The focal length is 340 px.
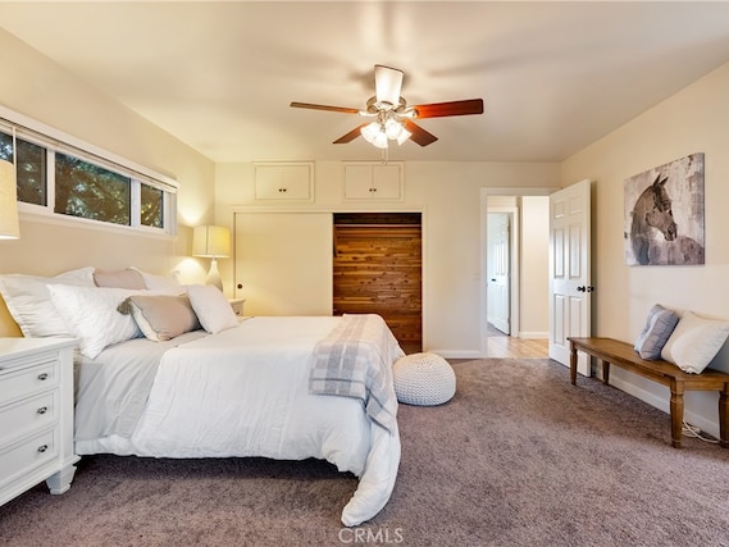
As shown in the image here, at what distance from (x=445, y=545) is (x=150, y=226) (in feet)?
10.8

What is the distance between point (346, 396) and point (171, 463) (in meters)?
1.14

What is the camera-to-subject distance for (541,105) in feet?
8.86

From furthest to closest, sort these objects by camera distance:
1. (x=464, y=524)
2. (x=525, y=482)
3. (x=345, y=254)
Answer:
1. (x=345, y=254)
2. (x=525, y=482)
3. (x=464, y=524)

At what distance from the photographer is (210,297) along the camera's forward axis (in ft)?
8.15

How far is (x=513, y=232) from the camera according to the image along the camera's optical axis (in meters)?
5.69

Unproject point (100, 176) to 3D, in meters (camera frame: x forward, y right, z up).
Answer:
(2.64, -1.99, 0.74)

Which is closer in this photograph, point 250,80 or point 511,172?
point 250,80

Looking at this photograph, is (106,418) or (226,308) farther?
(226,308)

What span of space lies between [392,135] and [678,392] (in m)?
2.43

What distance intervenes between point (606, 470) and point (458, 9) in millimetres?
2560

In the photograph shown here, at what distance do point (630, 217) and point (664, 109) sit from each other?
86 centimetres

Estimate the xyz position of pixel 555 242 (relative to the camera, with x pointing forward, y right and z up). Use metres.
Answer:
(3.99, 2.30, 0.37)

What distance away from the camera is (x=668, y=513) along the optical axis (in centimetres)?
148

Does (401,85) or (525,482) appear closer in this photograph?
(525,482)

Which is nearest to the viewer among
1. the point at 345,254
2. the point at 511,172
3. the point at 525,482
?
the point at 525,482

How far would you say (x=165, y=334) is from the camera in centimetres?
205

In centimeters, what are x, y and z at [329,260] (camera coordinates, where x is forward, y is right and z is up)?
(432, -43, 16)

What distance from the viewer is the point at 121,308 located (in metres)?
1.99

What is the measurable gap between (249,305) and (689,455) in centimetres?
425

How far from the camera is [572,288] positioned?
3637 millimetres

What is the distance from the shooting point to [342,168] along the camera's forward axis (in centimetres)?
422

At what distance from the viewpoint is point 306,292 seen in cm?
437
